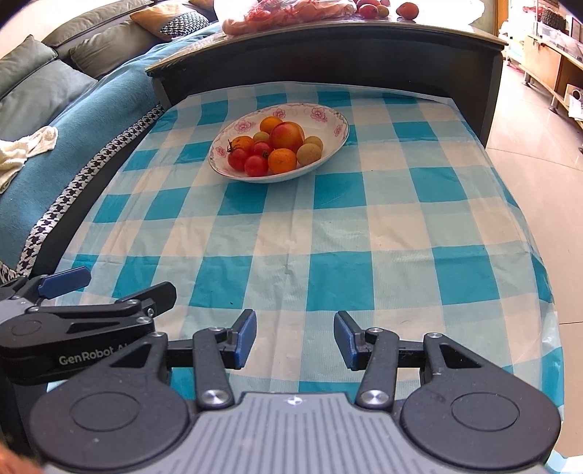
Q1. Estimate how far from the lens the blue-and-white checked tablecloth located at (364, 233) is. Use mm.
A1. 255 mm

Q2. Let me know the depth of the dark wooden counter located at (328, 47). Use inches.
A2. 14.3 in

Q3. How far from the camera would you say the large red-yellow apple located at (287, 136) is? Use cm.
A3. 31.9 cm

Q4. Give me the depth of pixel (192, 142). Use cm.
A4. 43.1 cm

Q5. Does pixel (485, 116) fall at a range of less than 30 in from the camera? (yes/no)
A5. Yes

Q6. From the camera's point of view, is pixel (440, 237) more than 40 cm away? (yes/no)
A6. No

